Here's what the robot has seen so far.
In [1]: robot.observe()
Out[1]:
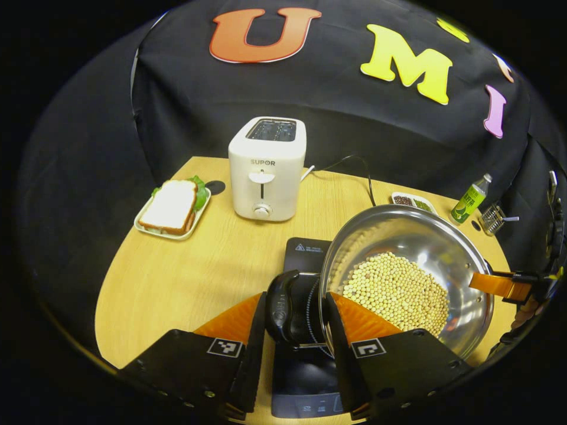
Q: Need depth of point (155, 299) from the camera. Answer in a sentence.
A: From the viewpoint of this photo, point (155, 299) is 213 mm away.
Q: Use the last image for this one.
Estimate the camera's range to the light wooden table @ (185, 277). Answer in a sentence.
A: The light wooden table @ (185, 277) lies at roughly 252 mm from the camera.
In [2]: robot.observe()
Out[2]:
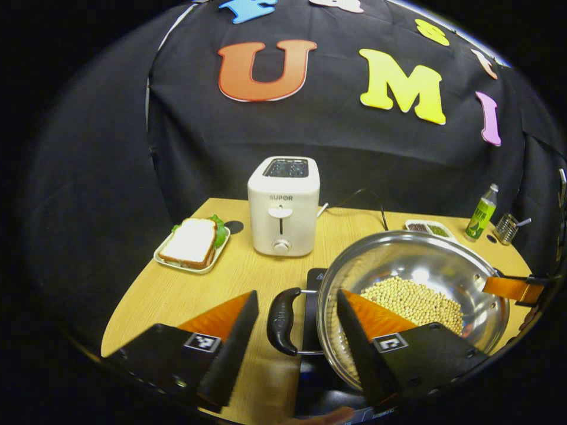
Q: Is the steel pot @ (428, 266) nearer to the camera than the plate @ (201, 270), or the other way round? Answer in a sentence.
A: Between the steel pot @ (428, 266) and the plate @ (201, 270), the nearer to the camera turns out to be the steel pot.
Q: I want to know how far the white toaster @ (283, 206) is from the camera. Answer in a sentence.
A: The white toaster @ (283, 206) appears at a camera distance of 298 mm.
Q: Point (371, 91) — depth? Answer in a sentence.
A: The camera is separated from point (371, 91) by 459 mm.
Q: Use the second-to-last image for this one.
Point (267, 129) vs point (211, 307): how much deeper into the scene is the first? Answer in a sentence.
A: Relative to point (211, 307), point (267, 129) is further back by 100 mm.
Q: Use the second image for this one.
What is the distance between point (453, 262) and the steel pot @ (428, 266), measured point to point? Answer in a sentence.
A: The distance of point (453, 262) from the steel pot @ (428, 266) is about 43 mm.
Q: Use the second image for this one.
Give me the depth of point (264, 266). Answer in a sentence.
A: Seen from the camera, point (264, 266) lies at a depth of 333 mm.
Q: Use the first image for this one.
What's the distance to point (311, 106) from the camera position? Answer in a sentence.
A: Point (311, 106) has a depth from the camera of 491 mm.
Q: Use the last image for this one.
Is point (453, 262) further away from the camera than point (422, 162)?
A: no
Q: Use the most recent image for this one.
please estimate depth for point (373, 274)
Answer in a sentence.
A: The distance between the lens and point (373, 274) is 221 mm.
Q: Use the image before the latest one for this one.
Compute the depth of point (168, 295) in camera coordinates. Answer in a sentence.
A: The camera's distance to point (168, 295) comes out to 224 mm.
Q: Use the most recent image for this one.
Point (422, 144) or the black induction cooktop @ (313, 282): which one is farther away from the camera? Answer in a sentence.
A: For point (422, 144) versus the black induction cooktop @ (313, 282), the deeper object is point (422, 144).
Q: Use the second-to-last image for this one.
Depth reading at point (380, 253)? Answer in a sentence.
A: The camera sees point (380, 253) at a depth of 239 mm.
